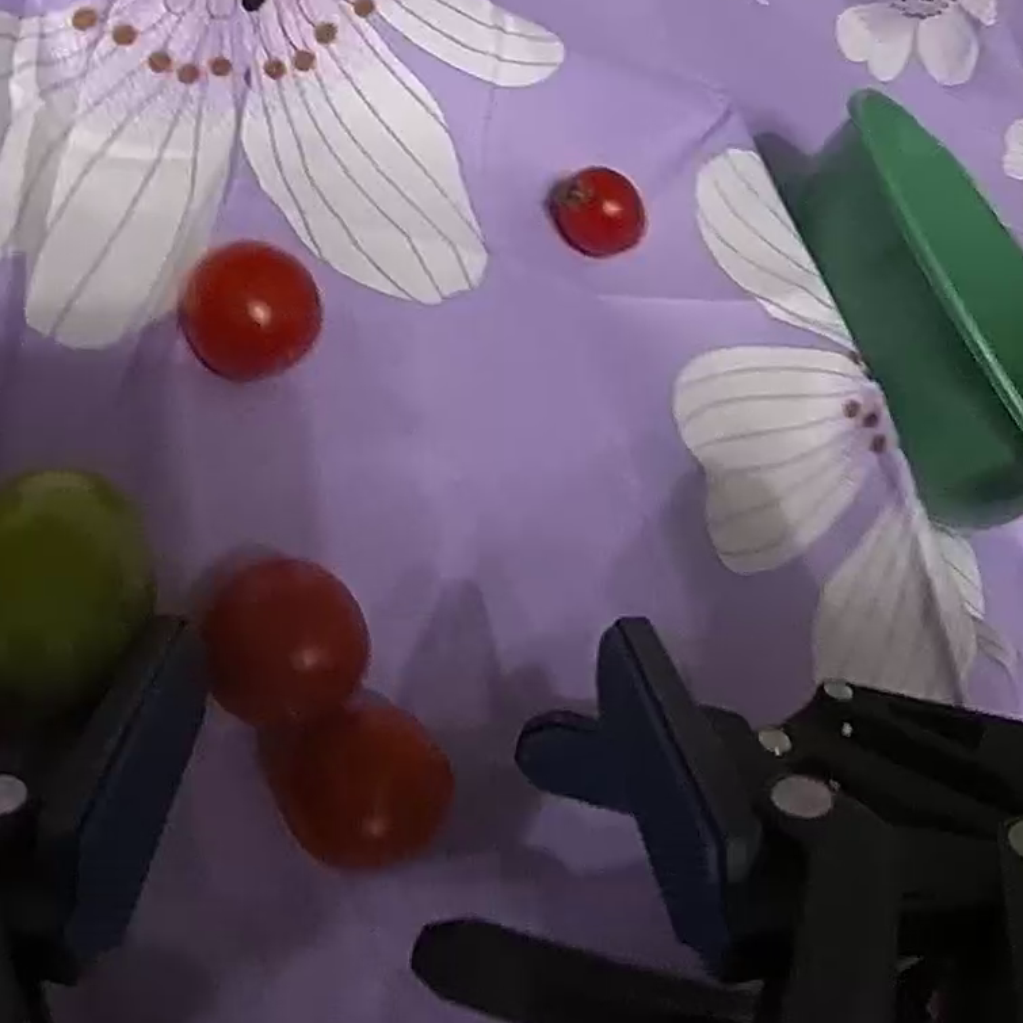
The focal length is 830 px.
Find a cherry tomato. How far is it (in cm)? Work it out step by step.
Position in the image: (249, 312)
Opposite edges: (180, 310), (320, 310)
Span in pixels = 320 - 180 = 140 px
Actual span ≈ 2.8 cm
Distance = focal length · actual span / span in pixels = 830 · 2.8 / 140 = 16.6 cm
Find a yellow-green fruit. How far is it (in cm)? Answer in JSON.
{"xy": [46, 580], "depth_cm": 9.9}
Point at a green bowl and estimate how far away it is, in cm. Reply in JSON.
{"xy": [950, 317], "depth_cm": 23.3}
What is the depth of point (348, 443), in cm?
17.7
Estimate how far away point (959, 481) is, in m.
0.259
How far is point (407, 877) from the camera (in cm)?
13.5
